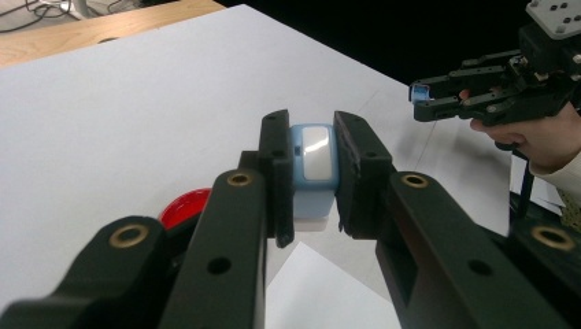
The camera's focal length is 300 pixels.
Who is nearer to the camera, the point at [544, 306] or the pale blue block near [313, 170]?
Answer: The point at [544, 306].
